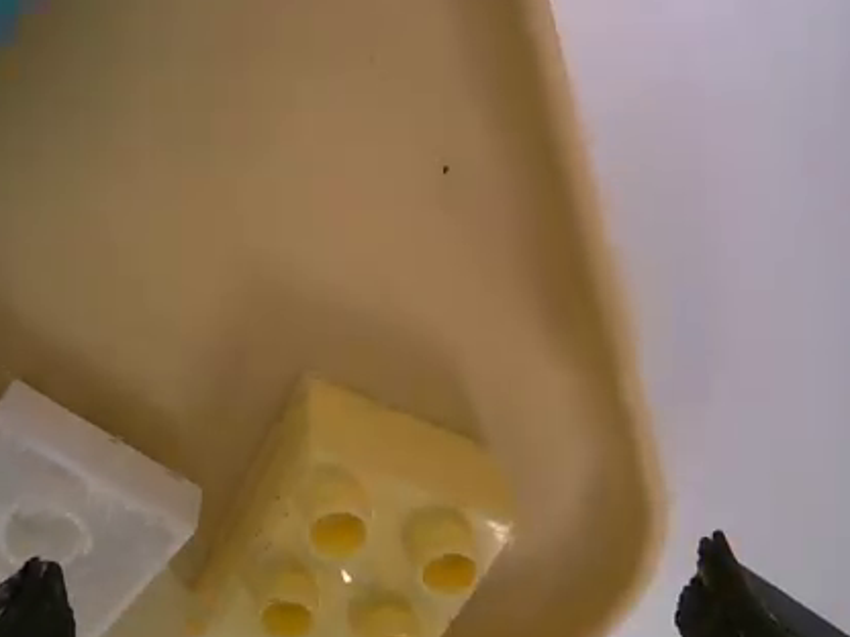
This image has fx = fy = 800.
Prompt: Does the small yellow block located at (370, 523) lie closer than 30mm to the tips of the claw? (Y/N)
Response: Y

